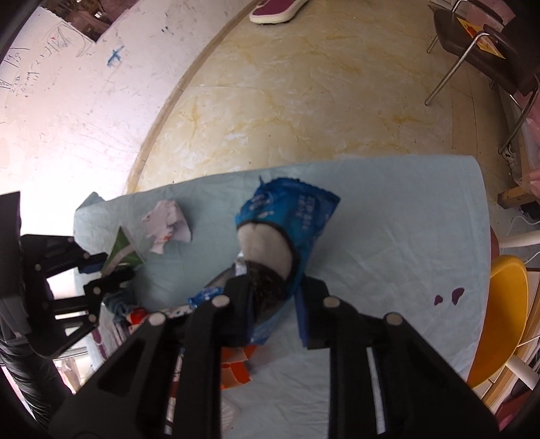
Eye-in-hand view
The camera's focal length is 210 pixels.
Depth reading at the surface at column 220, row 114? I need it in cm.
Approximately 107.0 cm

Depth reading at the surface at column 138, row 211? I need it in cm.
Approximately 17.4 cm

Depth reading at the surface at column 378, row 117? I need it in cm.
Approximately 82.6 cm

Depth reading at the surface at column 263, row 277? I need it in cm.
Approximately 9.1 cm

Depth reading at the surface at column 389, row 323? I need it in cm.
Approximately 6.1 cm

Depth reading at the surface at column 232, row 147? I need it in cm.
Approximately 101.5 cm

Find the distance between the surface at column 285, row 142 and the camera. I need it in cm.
Approximately 93.8 cm

